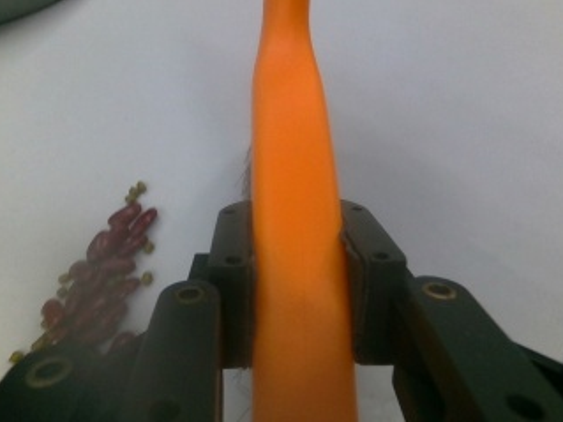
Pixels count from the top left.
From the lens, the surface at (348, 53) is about 0.21 m away.
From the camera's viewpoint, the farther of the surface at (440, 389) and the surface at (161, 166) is the surface at (161, 166).
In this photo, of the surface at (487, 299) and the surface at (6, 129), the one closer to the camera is the surface at (487, 299).
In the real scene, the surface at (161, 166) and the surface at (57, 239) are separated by 0.06 m, point to point.
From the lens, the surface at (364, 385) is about 0.13 m away.
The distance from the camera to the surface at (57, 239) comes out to 0.17 m.
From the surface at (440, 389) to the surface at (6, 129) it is 0.23 m.
